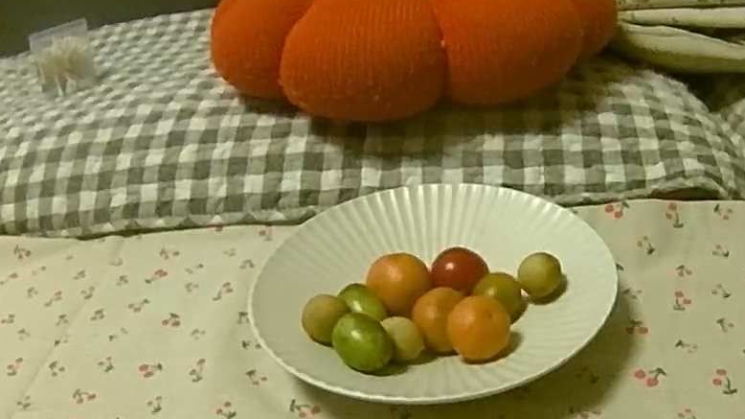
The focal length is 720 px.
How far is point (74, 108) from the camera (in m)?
0.632
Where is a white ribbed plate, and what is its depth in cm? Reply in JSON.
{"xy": [502, 222], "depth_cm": 47.6}
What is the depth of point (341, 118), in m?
0.532
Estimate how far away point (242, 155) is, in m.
0.547
